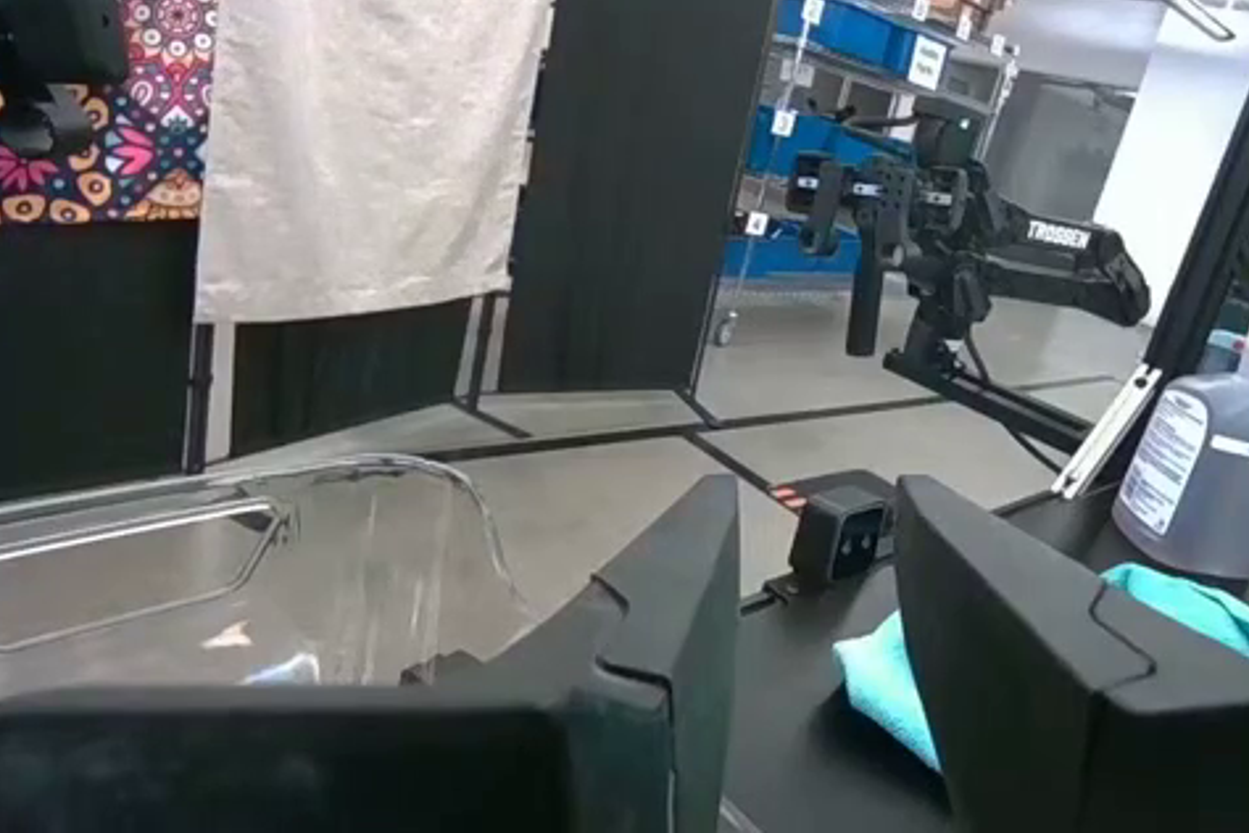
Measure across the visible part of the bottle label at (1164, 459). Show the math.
Physical size ≈ 9.9 cm
Endpoints: (1139, 520), (1192, 396)
Size in pixels = √((1192 − 1139)² + (520 − 396)²) = 135 px
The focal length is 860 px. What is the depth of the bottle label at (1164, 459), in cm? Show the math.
Distance from the camera = focal length × physical size / size in pixels = 860 × 9.9 / 135 = 63.1 cm
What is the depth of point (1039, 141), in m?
4.850
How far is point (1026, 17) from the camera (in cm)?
478.9
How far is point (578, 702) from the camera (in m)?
0.037
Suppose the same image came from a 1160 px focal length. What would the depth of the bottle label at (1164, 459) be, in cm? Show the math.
Distance from the camera = focal length × physical size / size in pixels = 1160 × 9.9 / 135 = 85.1 cm
